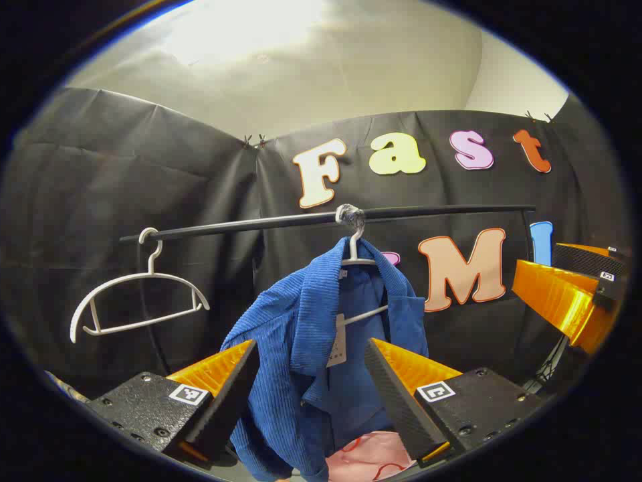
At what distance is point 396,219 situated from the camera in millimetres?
697

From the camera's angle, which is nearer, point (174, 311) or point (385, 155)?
point (174, 311)

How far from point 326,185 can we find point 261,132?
0.648m

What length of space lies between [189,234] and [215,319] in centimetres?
54.3

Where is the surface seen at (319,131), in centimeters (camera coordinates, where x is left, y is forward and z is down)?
(0.2, 87.4, -57.7)

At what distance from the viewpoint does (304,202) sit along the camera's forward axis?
838 mm

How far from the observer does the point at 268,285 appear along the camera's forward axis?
88.0cm

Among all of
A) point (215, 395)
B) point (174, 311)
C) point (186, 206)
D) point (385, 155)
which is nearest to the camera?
point (215, 395)

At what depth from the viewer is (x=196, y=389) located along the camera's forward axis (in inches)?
2.33

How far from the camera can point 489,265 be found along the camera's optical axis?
549mm

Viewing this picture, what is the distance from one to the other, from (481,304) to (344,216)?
2.251 ft

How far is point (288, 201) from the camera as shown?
879 millimetres

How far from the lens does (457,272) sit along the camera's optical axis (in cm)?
58.6

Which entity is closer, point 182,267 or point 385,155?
point 182,267

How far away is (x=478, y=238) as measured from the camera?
1.878 ft

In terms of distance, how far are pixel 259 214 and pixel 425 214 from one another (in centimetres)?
76.7

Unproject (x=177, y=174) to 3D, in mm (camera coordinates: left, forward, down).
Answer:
(501, 594, -270)

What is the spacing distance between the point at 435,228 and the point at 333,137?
1.975 ft

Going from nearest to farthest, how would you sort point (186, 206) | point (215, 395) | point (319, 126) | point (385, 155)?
1. point (215, 395)
2. point (186, 206)
3. point (385, 155)
4. point (319, 126)

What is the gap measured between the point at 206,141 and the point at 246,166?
0.811 feet

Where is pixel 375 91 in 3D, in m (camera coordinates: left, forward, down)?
(-0.424, 1.189, -1.271)

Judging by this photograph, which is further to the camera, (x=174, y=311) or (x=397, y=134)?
(x=397, y=134)

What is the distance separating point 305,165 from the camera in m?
0.857
